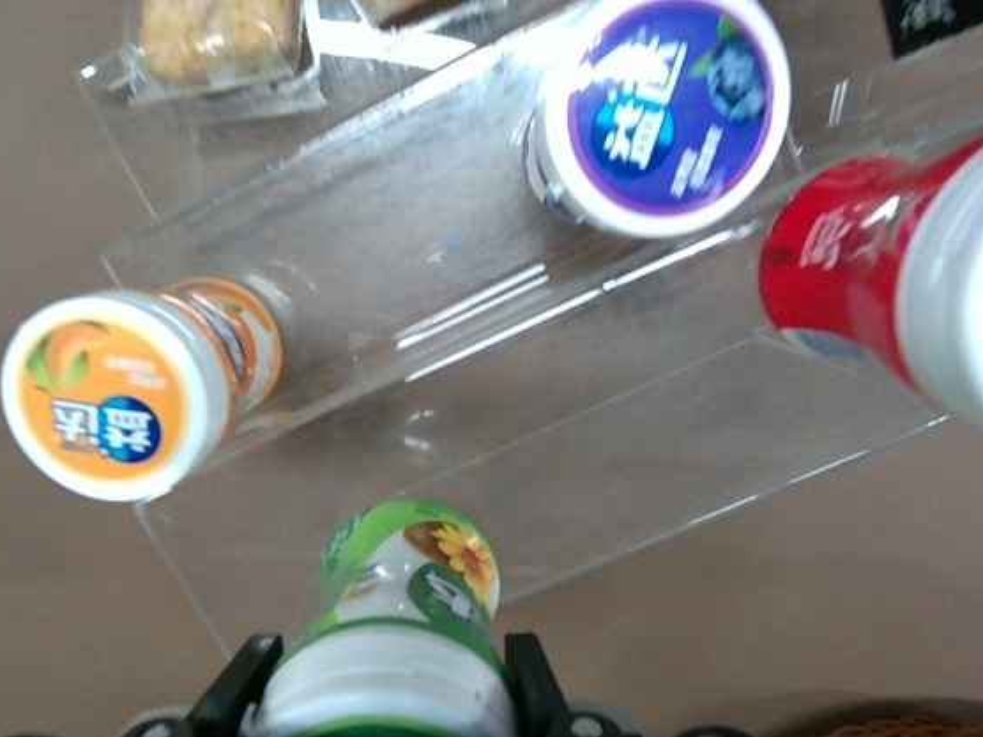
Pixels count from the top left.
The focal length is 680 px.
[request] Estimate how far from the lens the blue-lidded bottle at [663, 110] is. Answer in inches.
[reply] Somewhere near 5.9 inches.
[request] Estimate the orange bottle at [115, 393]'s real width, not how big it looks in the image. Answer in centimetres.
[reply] 5.4 centimetres
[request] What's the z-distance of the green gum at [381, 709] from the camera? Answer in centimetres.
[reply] About 10.9 centimetres from the camera.
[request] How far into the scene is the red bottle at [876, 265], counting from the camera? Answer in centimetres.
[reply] The camera is 12.4 centimetres from the red bottle at [876, 265].
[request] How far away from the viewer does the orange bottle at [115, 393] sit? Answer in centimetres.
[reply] 17.2 centimetres or so.
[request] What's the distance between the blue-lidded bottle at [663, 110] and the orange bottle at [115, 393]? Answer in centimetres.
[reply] That's roughly 14.7 centimetres.
